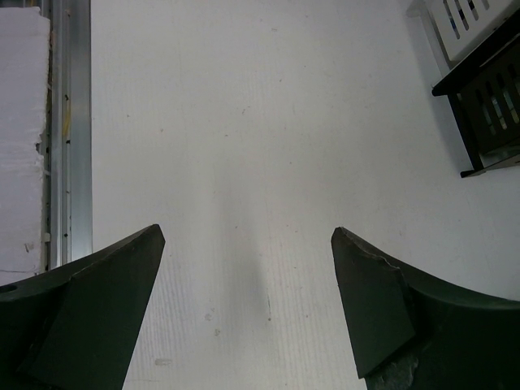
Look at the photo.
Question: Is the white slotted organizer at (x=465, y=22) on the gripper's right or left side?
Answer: right

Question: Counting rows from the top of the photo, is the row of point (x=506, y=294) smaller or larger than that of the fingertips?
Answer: larger

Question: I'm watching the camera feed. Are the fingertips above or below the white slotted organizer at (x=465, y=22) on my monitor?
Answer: below

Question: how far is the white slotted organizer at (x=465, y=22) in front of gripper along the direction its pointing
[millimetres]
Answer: 261

